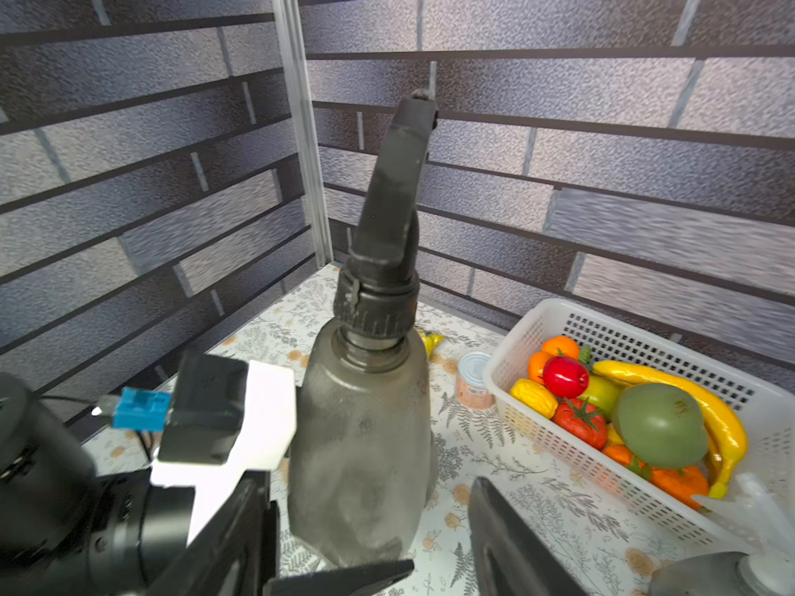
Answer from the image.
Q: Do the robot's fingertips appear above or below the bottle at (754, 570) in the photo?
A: Above
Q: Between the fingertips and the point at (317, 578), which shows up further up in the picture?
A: The fingertips
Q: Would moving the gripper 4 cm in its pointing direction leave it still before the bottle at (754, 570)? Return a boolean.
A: True
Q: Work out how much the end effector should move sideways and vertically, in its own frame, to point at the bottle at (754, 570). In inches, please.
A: 13.1 right, 9.0 down
